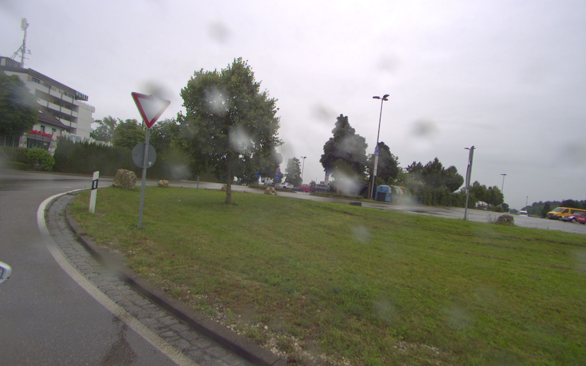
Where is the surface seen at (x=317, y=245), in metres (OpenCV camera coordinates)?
(0.56, 1.26, 7.21)

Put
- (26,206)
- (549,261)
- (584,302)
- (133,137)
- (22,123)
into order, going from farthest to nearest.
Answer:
(133,137), (22,123), (26,206), (549,261), (584,302)

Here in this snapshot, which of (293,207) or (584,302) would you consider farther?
(293,207)

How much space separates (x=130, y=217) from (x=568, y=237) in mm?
13371

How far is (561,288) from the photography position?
5.55 meters

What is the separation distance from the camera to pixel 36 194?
33.4 ft

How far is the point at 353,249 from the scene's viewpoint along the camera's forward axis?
7.11m

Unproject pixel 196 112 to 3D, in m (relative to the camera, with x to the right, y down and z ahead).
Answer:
(-3.92, -3.02, 12.01)

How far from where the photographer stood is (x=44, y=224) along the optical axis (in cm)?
639

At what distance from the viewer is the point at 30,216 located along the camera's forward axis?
682 cm

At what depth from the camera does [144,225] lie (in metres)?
7.48

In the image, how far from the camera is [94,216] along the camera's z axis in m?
7.60

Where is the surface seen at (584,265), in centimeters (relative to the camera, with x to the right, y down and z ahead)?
(692, 170, 718)

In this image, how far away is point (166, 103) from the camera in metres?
7.14

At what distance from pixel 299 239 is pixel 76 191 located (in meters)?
10.3

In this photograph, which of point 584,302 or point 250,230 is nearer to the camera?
point 584,302

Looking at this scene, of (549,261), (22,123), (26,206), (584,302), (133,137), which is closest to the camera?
(584,302)

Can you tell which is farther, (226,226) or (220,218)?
(220,218)

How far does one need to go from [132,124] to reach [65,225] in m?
34.4

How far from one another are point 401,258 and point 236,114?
7892 millimetres

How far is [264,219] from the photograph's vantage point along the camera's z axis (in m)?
9.83

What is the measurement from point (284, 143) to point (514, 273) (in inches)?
347

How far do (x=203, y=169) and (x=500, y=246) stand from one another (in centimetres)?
1017
